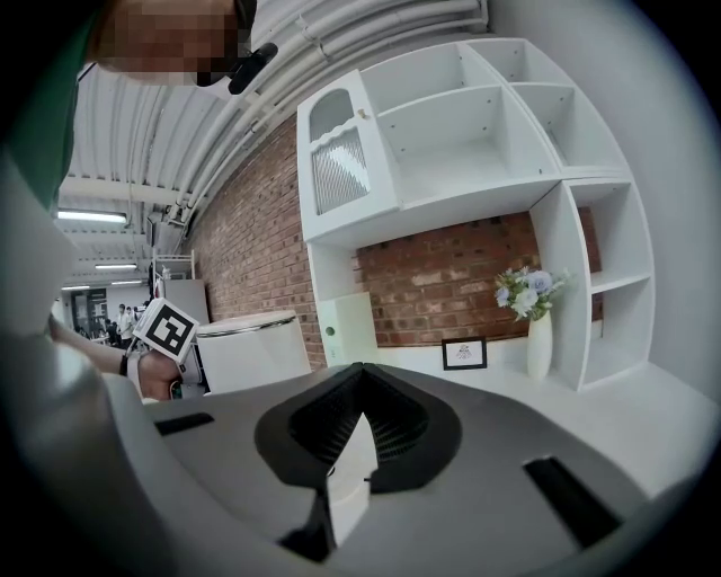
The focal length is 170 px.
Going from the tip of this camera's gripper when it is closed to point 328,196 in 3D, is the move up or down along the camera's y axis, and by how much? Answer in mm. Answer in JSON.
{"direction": "up", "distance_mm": 299}

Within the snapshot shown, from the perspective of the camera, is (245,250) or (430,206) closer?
(430,206)

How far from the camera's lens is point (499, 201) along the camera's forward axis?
358 millimetres

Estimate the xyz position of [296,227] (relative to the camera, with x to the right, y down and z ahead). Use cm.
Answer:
(-40.6, -32.6, 97.3)

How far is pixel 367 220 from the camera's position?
0.417m

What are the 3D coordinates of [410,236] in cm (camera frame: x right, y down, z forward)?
(19.6, -18.5, 68.2)

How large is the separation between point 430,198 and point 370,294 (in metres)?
0.507

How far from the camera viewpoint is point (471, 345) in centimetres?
51.6

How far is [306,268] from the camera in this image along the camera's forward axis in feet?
3.098

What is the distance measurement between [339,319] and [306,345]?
2.132 ft

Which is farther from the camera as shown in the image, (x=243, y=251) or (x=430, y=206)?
(x=243, y=251)

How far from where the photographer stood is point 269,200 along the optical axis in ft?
3.602

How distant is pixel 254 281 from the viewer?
121.2cm

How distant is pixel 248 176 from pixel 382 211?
1644mm

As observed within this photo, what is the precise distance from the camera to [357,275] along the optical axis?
0.800 meters

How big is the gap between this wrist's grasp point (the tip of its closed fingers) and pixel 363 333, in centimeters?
49.7

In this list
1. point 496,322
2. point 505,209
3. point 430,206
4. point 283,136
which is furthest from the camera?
point 283,136

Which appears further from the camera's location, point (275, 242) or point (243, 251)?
point (243, 251)

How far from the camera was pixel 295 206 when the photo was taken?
97.4 cm

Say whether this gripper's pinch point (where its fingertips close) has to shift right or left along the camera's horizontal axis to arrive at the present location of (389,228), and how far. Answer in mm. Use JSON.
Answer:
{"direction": "right", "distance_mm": 86}

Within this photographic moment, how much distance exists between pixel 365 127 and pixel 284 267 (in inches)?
35.26

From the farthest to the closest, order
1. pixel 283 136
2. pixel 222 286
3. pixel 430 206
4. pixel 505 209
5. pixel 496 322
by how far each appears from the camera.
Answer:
1. pixel 222 286
2. pixel 283 136
3. pixel 496 322
4. pixel 505 209
5. pixel 430 206

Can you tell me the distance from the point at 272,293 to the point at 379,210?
1.022 metres

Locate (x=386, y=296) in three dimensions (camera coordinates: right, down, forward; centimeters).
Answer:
(10.3, 7.2, 74.2)

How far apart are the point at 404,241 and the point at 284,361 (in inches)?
24.97

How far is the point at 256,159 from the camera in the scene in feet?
3.991

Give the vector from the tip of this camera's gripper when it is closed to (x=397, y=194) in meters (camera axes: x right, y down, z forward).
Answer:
(0.086, -0.256, 0.264)
